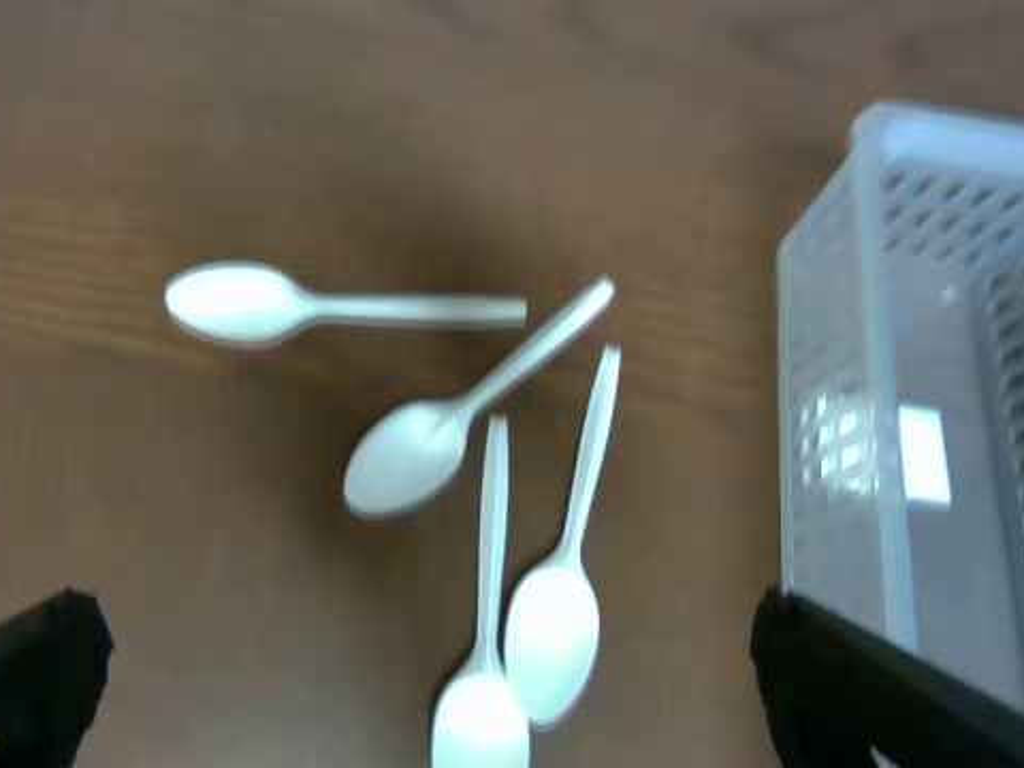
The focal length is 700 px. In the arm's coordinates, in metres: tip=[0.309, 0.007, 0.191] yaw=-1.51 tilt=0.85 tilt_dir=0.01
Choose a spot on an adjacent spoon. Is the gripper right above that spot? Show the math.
Adjacent spoon: at (464, 724)
Going straight down, the gripper lands at: (386, 658)
Offset right in the image ~ 0.032 m
Offset up in the image ~ -0.024 m
Image right, in the arm's axes = (cos(yaw), sin(yaw)) = (cos(-1.51), sin(-1.51)) = (0.061, -0.998)
Image up, in the arm's axes = (-sin(yaw), cos(yaw)) = (0.998, 0.061)
Move = offset right * image right + offset up * image up = 0.032 * (0.061, -0.998) + (-0.024) * (0.998, 0.061) = (-0.022, -0.033) m
Goal = tip + move = (0.309, 0.007) + (-0.022, -0.033) = (0.287, -0.026) m
Length of the move = sqrt((-0.022)**2 + (-0.033)**2) = 0.040 m
Lined up (within 0.02 m)? 0.040 >= 0.02, so no
